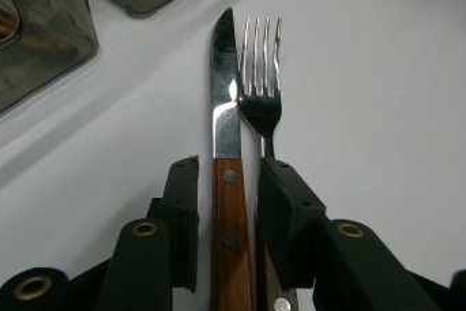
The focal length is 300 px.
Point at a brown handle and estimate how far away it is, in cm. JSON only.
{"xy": [232, 295], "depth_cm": 9.3}
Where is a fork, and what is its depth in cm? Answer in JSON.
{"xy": [259, 85], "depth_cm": 16.4}
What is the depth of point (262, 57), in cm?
17.4
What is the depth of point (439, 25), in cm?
20.6
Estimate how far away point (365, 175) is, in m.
0.145
